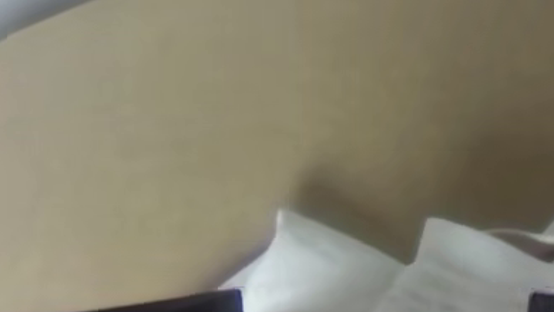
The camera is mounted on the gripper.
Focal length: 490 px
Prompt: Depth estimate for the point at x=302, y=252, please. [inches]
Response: About 7.4 inches

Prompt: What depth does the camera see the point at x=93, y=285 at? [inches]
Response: About 8.6 inches

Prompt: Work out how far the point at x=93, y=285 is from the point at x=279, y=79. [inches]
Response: About 5.5 inches

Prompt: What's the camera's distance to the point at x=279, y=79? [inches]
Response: About 10.2 inches

